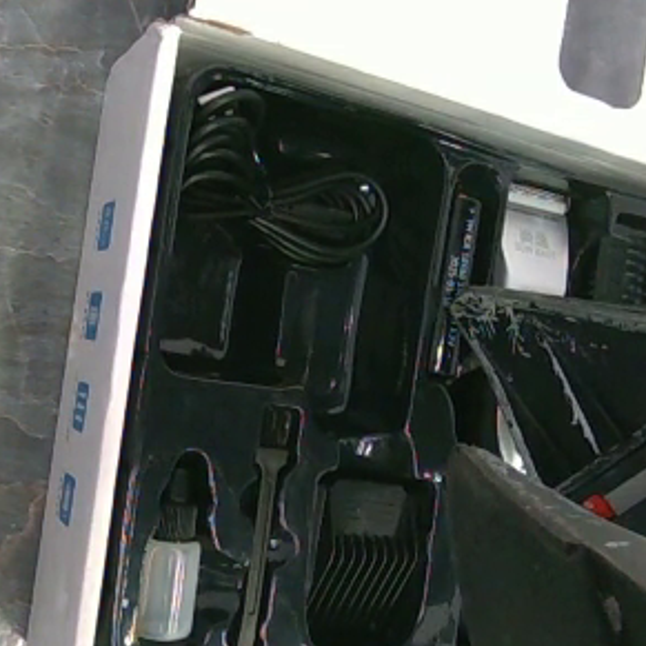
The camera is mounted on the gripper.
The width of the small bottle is 0.02 m.
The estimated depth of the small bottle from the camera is 0.27 m.
